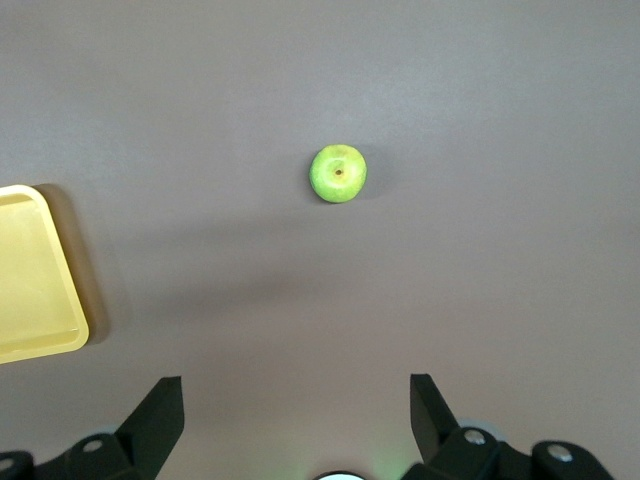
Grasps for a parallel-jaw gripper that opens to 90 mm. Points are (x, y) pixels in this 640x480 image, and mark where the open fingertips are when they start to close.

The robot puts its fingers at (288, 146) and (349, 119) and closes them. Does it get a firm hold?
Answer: No

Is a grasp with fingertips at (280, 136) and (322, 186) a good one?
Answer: No

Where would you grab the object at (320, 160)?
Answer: [[308, 188], [367, 159]]

